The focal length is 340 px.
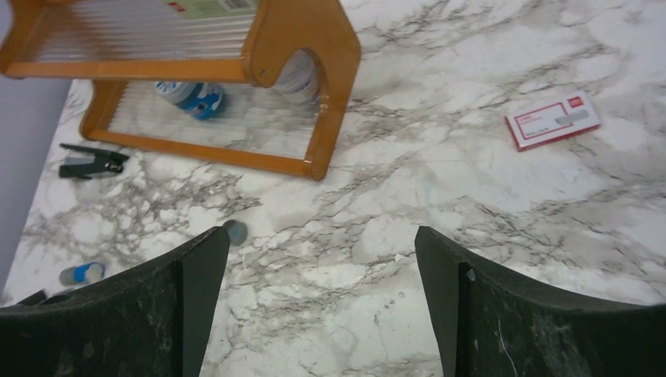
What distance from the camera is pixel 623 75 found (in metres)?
0.32

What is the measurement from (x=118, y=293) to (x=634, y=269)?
0.35 metres

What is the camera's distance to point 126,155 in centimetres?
58.0

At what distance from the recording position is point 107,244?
0.54m

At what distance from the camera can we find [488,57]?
37.5 centimetres

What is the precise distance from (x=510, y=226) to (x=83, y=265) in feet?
1.92

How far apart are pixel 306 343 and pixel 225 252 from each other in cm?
25.8

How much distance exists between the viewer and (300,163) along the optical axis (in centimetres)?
40.5

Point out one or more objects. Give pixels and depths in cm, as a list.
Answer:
- small red-and-white box (554, 118): 32.0 cm
- stapler (90, 161): 57.8 cm

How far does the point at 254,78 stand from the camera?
282 millimetres

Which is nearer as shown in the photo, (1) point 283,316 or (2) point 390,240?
(2) point 390,240

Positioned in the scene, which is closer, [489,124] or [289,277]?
[489,124]

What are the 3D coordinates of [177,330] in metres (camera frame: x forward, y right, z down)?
(0.101, -0.047, 0.042)

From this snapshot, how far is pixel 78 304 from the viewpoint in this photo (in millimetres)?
67

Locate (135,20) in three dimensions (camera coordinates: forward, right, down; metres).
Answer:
(0.409, -0.242, -0.206)

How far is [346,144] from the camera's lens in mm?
416

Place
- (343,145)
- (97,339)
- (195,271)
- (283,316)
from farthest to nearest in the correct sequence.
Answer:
(343,145) > (283,316) > (195,271) > (97,339)

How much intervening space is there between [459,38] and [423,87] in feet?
0.24
